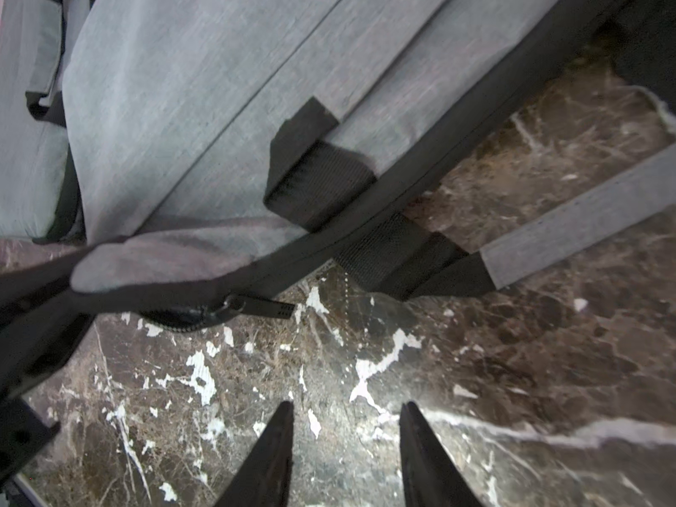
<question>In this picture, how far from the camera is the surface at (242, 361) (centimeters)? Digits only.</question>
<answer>19.8</answer>
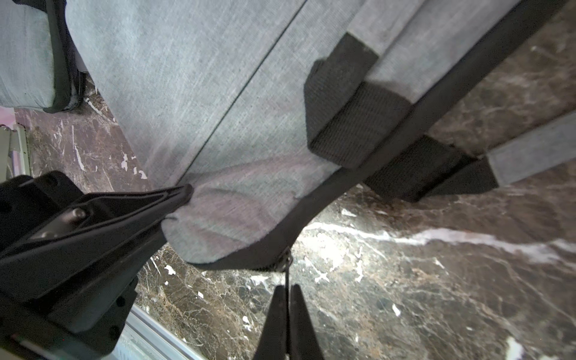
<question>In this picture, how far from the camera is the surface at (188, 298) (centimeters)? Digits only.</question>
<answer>24.9</answer>
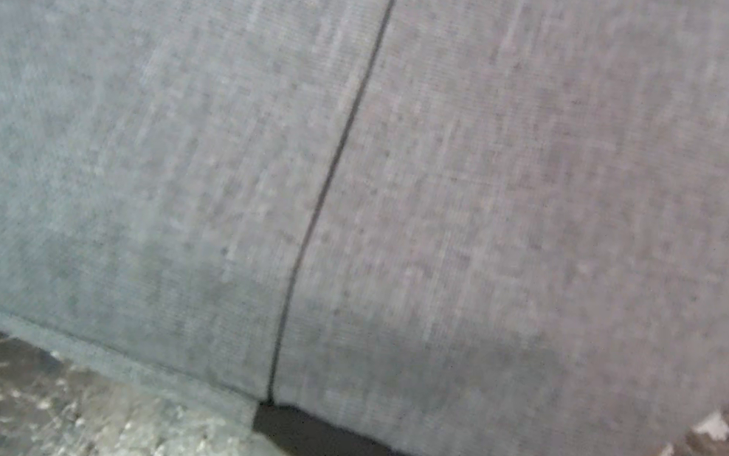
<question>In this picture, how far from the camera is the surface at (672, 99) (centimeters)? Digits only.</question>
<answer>7.9</answer>
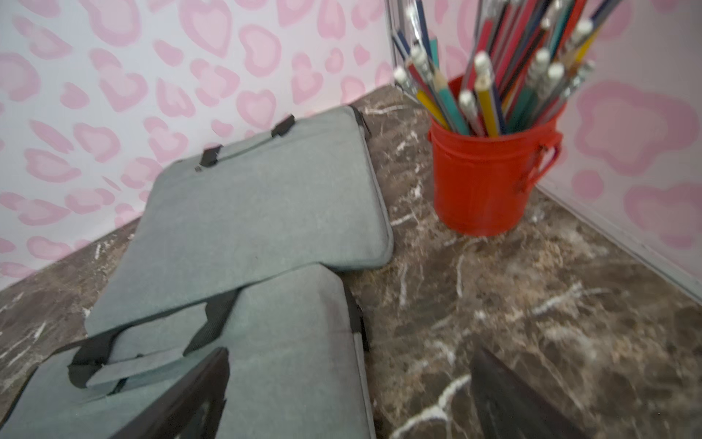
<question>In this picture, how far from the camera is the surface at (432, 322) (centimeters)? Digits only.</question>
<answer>22.3</answer>
